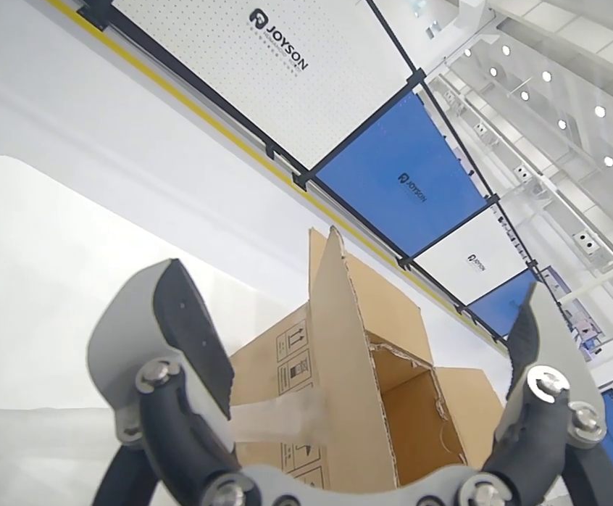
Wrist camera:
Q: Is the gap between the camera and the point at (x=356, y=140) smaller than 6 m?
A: yes
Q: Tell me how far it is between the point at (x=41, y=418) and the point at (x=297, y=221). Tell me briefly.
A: Best guess: 2.03 m.
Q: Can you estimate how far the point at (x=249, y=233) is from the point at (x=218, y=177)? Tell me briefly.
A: Straight line: 0.36 m.
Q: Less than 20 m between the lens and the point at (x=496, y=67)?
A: yes
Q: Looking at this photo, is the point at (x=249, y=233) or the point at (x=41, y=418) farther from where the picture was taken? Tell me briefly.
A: The point at (x=249, y=233) is farther.
